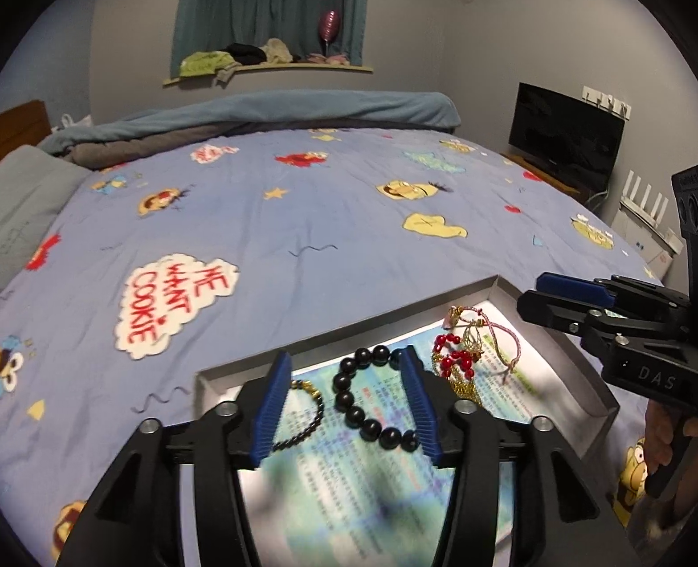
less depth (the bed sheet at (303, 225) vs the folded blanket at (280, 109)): The bed sheet
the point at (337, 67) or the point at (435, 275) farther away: The point at (337, 67)
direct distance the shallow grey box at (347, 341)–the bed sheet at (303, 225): 212 mm
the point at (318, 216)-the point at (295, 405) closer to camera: The point at (295, 405)
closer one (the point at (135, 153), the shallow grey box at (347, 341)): The shallow grey box at (347, 341)
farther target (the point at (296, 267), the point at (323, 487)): The point at (296, 267)
